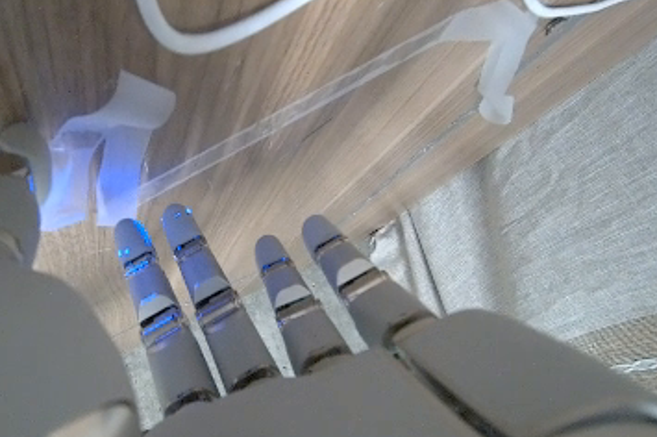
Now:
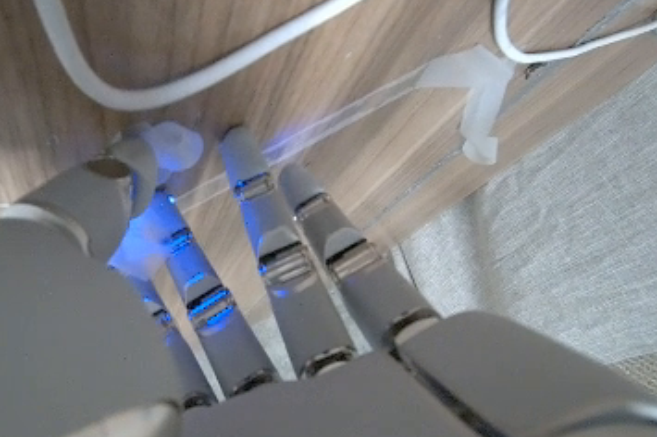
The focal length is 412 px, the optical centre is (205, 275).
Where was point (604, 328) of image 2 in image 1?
[608, 291]
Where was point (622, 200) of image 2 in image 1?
[635, 163]
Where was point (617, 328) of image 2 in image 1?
[619, 291]
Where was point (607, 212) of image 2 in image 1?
[619, 174]
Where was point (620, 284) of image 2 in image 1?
[627, 247]
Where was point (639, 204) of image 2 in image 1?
[652, 166]
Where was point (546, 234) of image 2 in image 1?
[556, 197]
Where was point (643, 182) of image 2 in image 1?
out of view
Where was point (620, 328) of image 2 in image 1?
[623, 291]
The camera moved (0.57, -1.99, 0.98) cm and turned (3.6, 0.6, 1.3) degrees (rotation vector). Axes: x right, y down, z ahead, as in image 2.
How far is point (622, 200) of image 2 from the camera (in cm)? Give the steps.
Same point in image 1: (635, 163)
Lens distortion: small, but non-square pixels can throw off triangulation
Depth ≈ 46.2 cm
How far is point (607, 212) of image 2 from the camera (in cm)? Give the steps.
Same point in image 1: (619, 174)
Lens distortion: small, but non-square pixels can throw off triangulation
Depth ≈ 47.8 cm
